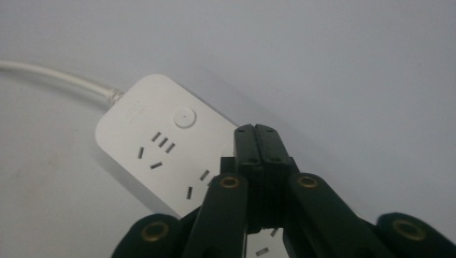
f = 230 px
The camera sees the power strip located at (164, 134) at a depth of 157mm.
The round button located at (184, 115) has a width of 14mm.
